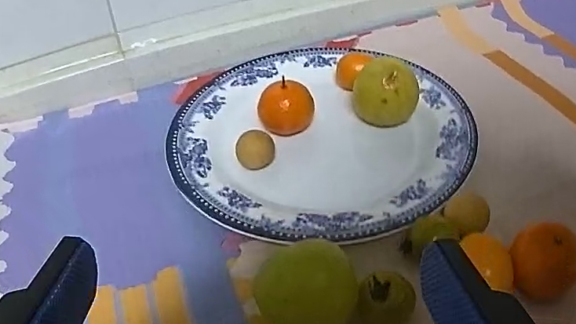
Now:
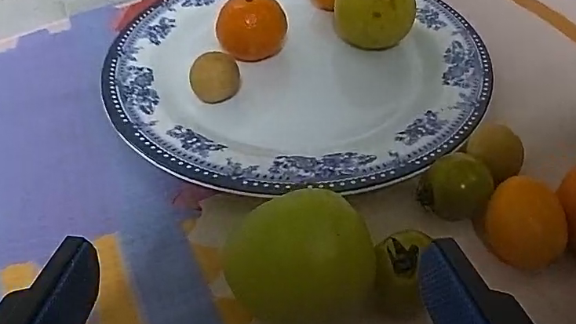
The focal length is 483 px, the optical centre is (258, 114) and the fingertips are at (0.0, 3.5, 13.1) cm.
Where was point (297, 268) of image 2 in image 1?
[304, 294]
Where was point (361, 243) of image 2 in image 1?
[348, 279]
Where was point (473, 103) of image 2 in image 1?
[456, 174]
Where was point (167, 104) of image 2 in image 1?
[218, 170]
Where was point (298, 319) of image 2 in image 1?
out of view
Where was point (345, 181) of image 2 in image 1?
[347, 234]
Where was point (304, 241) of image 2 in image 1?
[310, 275]
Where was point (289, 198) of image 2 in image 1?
[303, 245]
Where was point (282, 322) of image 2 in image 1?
out of view
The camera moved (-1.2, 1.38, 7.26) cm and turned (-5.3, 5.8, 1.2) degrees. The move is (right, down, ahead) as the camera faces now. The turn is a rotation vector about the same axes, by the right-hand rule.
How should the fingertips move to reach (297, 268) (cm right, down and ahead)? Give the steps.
Same point in image 1: (304, 294)
Lens distortion: small
Without the rotation = (304, 294) rotated by (5.3, -5.8, -1.2) degrees = (257, 243)
Parallax in x = 257 - 297 = -40 px
Pixels from centre = 257 - 258 = -1 px
Depth = (focal length × move right - pixels from centre × move ahead) / parallax = (483 × (-1.2) - (-1) × 7.26) / (-40) = (-579.6 - (-7.26)) / (-40) = -572.34 / (-40) = 14.3 cm
Right of the camera = (x - centre x) × depth / focal length = (297 - 258) × 14.3 / 483 = 1.2 cm
Down from the camera = (y - centre y) × depth / focal length = (268 - 114) × 14.3 / 483 = 4.6 cm
Offset = (right, down, depth) - fingertips = (1.2, 4.6, 14.3) - (0.0, 3.5, 13.1) = (1.2, 1.1, 1.2) cm
Would closing now pinch that exact spot? maybe
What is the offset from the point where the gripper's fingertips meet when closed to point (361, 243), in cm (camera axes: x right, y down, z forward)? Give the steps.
Same point in image 1: (348, 279)
Lens distortion: small
Without the rotation = (348, 279) rotated by (5.3, -5.8, -1.2) degrees = (299, 227)
Parallax in x = 299 - 361 = -62 px
Pixels from centre = 299 - 258 = 41 px
Depth = (focal length × move right - pixels from centre × move ahead) / parallax = (483 × (-1.2) - 41 × 7.26) / (-62) = (-579.6 - 297.66) / (-62) = -877.26 / (-62) = 14.1 cm
Right of the camera ≈ 3.2 cm
Down from the camera ≈ 4.0 cm
Offset = (right, down, depth) - fingertips = (3.2, 4.0, 14.1) - (0.0, 3.5, 13.1) = (3.2, 0.5, 1.0) cm
Would closing now pinch that exact spot? maybe
